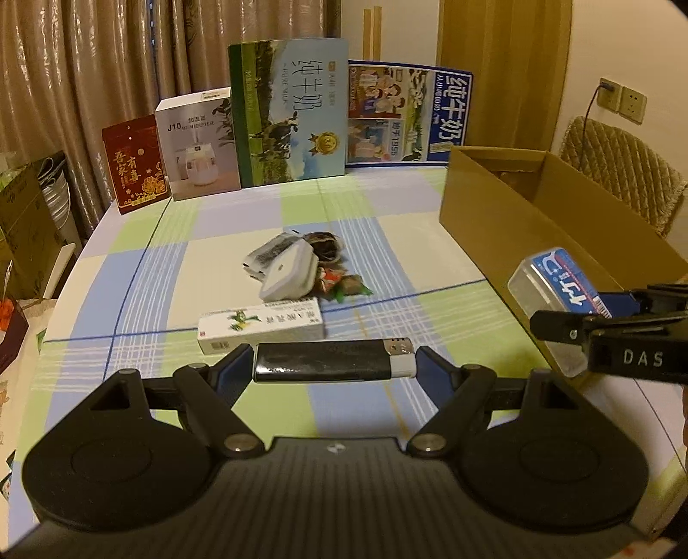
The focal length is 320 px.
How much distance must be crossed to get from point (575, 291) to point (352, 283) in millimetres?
241

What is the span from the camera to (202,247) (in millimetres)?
437

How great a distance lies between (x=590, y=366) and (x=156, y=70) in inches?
60.91

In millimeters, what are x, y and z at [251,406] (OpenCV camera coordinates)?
(-75, 118, 261)

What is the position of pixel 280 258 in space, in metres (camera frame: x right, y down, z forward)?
(-0.063, -0.017, 0.360)

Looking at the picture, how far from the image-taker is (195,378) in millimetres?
89

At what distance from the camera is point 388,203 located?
0.534 metres

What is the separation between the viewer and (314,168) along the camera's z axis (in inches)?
23.13

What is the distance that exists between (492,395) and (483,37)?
0.847m

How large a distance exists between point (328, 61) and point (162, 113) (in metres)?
0.291

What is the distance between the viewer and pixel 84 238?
127.2 centimetres

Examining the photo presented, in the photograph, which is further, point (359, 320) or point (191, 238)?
point (191, 238)

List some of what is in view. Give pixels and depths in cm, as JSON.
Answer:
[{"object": "white square plug", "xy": [288, 273], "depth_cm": 31.7}, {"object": "red packet", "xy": [136, 164], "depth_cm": 47.4}, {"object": "black lighter", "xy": [327, 361], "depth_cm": 14.5}, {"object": "humidifier box", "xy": [198, 142], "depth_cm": 48.5}, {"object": "white medicine carton", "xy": [260, 325], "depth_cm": 30.6}, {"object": "floss pick box", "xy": [559, 280], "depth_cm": 17.2}]

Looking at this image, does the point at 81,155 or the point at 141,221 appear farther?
the point at 81,155

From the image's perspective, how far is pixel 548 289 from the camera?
0.169 m

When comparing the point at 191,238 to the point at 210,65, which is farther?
the point at 210,65

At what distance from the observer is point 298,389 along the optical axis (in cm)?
27.8

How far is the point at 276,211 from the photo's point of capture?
510mm
